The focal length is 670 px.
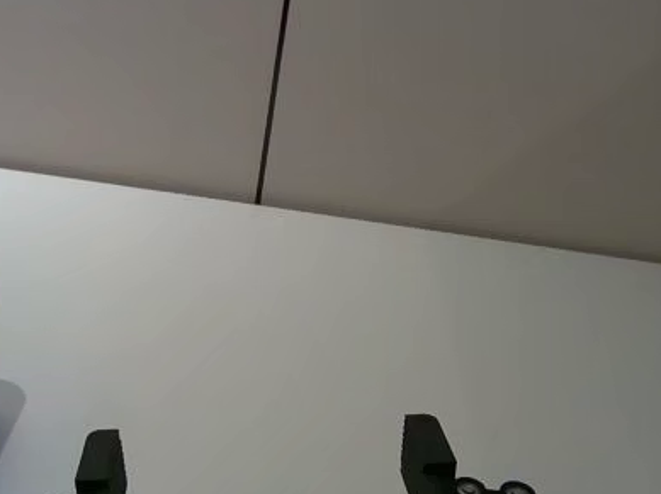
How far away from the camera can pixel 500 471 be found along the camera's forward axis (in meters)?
0.345

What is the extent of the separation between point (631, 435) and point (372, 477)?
16.0cm

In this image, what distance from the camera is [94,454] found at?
15.1 centimetres

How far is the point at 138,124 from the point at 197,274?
0.471 feet

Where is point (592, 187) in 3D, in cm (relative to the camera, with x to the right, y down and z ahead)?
(19.8, -4.5, 54.3)

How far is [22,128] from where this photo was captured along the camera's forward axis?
19.60 inches

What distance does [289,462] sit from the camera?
1.049 feet

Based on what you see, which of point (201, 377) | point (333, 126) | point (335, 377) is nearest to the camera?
point (201, 377)

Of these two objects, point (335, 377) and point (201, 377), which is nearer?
point (201, 377)

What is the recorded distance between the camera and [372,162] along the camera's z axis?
52.7 centimetres

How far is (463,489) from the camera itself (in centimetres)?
15.0

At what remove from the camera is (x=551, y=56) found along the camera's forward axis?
0.489 metres

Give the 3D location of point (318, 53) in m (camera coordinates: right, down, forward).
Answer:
(-0.010, -0.137, 0.481)

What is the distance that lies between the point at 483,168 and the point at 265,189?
0.168 meters

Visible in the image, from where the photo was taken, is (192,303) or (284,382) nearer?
(284,382)

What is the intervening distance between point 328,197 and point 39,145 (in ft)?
0.763

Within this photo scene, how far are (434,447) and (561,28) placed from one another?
1.296 ft

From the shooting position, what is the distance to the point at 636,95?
1.658 ft

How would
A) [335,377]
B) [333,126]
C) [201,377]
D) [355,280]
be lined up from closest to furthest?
[201,377] < [335,377] < [355,280] < [333,126]

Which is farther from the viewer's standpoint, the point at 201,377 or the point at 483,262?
the point at 483,262

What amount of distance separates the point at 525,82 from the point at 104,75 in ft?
0.994

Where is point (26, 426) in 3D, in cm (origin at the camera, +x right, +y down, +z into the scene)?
(-14.5, 8.6, 30.1)

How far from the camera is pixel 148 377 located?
0.347 meters
